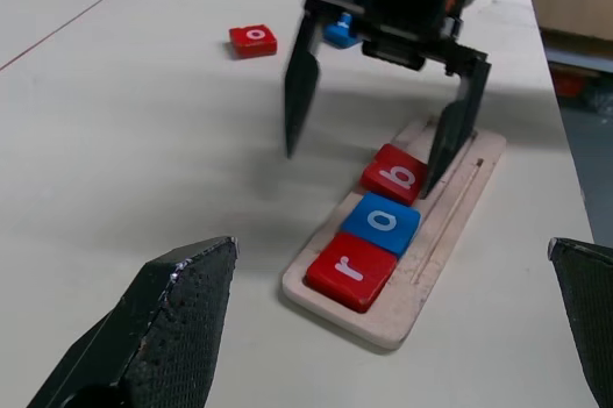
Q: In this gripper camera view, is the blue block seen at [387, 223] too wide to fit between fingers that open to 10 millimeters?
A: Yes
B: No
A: A
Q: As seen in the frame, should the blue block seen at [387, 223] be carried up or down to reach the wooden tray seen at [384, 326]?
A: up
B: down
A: B
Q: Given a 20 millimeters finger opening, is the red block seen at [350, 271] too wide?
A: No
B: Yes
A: B
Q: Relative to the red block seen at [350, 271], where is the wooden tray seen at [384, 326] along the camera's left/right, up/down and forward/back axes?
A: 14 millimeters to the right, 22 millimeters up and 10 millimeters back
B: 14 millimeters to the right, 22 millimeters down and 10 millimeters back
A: B
